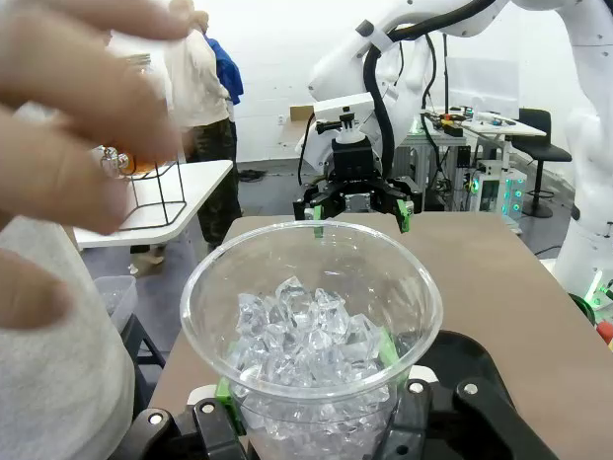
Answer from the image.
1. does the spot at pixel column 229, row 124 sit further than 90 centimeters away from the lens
yes
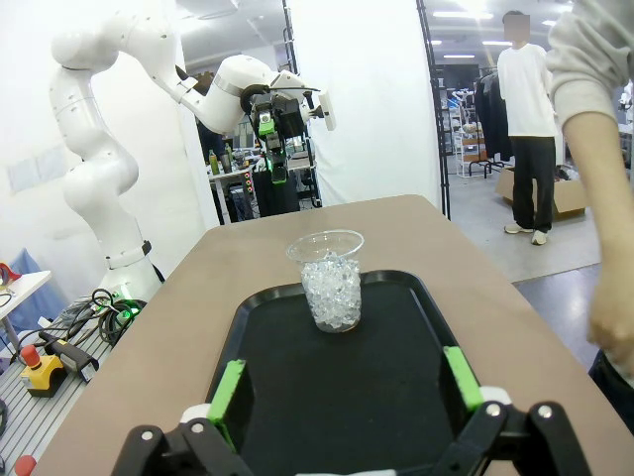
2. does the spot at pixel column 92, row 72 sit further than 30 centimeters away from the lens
yes
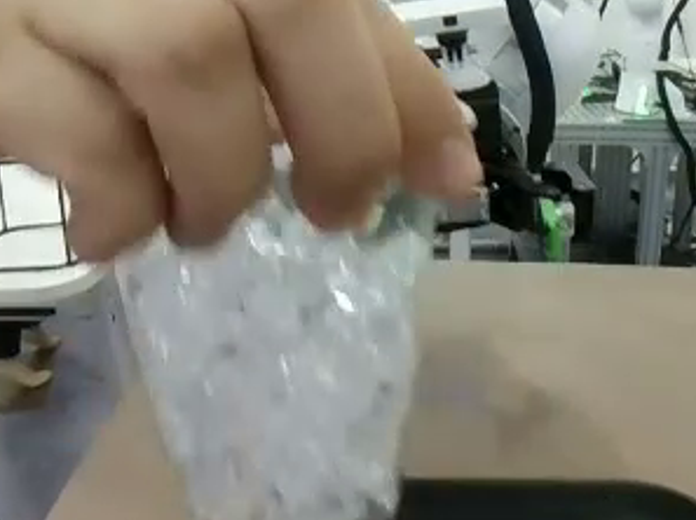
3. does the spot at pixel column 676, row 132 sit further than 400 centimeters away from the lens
no
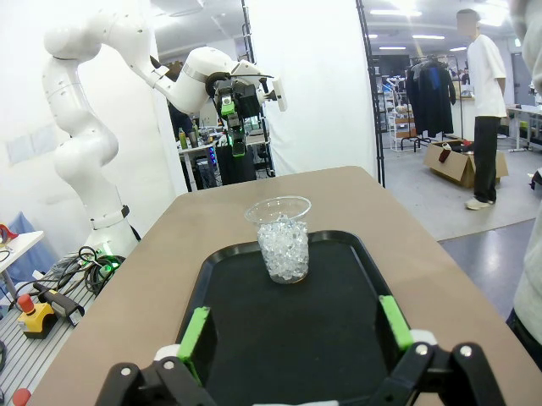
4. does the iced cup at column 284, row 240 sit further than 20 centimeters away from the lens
yes
